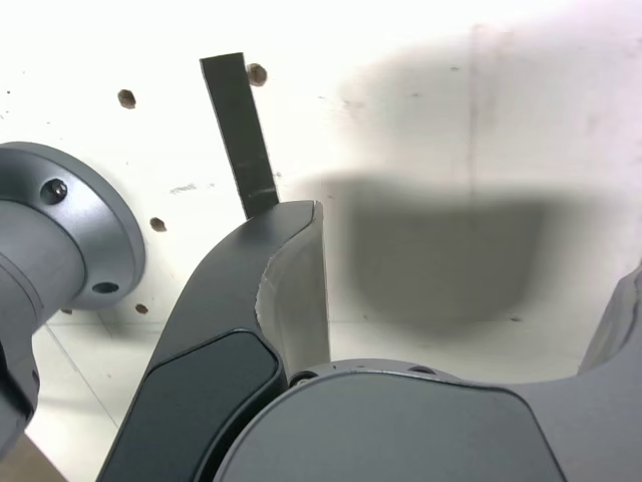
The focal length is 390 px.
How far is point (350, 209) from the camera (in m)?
0.19
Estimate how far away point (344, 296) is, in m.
0.22
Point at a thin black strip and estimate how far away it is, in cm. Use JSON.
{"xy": [240, 131], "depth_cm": 18.0}
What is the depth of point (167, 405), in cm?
6.4
